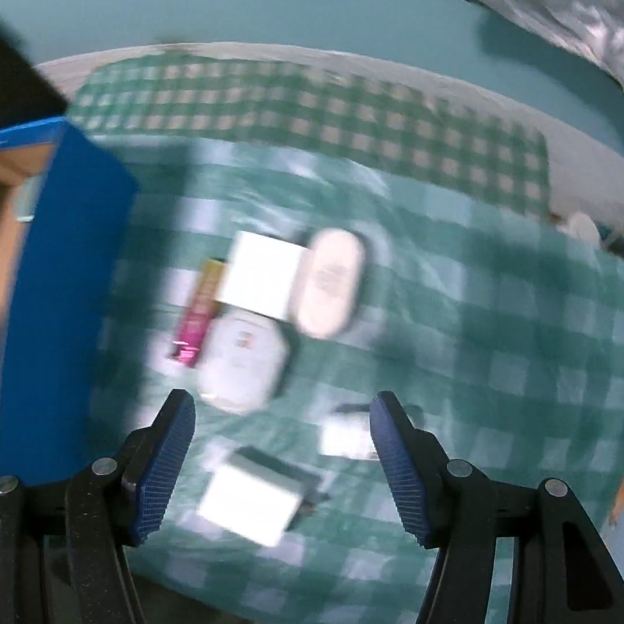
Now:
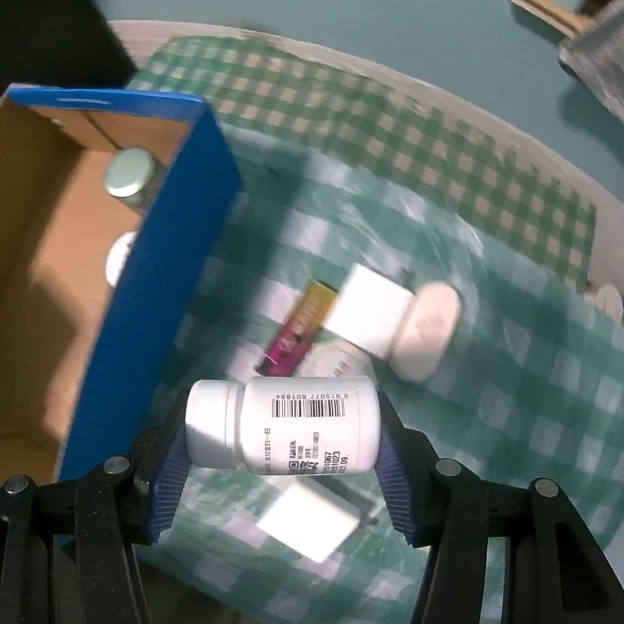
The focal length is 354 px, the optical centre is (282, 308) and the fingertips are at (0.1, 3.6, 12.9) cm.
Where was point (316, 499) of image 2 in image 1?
[251, 478]
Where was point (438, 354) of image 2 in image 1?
[346, 304]
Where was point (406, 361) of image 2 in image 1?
[310, 318]
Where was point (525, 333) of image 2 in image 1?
[454, 265]
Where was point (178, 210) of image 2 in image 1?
[65, 221]
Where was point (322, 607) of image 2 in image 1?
[298, 595]
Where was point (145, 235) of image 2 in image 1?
[32, 248]
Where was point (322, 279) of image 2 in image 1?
[219, 256]
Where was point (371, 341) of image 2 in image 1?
[269, 305]
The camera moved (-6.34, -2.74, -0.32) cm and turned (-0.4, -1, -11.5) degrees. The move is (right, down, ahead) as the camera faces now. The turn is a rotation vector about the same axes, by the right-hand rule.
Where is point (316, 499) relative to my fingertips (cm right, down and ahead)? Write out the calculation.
Same point in image 1: (251, 478)
Lens distortion: too large to triangulate
Depth ≈ 21.5 cm
Right of the camera ≈ 2.3 cm
Down from the camera ≈ 13.0 cm
From the fingertips = (right, down, depth) - fingertips = (2.3, 13.0, 21.5) - (0.1, 3.6, 12.9) = (2.2, 9.4, 8.6) cm
Would closing now pinch that exact spot? no
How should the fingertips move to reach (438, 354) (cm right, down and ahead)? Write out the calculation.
Same point in image 1: (346, 304)
Lens distortion: too large to triangulate
Depth ≈ 22.3 cm
Right of the camera ≈ 10.6 cm
Down from the camera ≈ 3.1 cm
From the fingertips = (right, down, depth) - fingertips = (10.6, 3.1, 22.3) - (0.1, 3.6, 12.9) = (10.5, -0.5, 9.4) cm
Would closing now pinch that exact spot? no
